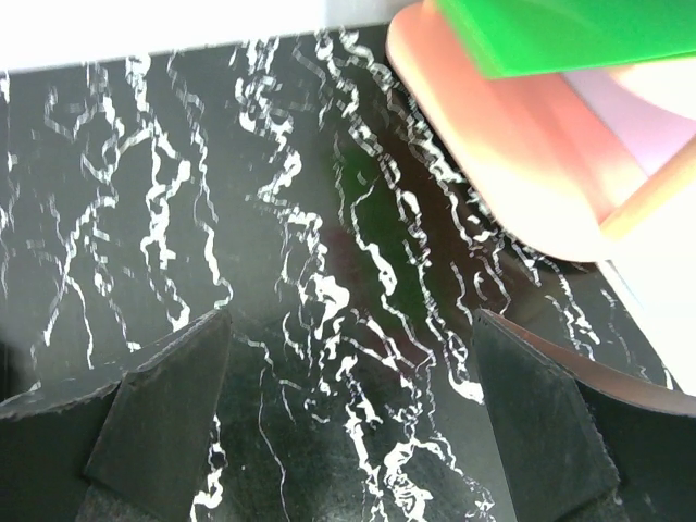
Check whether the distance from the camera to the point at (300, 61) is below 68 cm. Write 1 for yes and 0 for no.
1
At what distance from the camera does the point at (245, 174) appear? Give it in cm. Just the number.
42.1
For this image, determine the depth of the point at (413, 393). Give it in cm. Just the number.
33.7
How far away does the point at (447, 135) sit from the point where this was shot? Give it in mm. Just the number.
449
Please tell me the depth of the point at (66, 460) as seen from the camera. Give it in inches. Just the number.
2.6
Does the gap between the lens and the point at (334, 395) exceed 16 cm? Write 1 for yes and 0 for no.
1
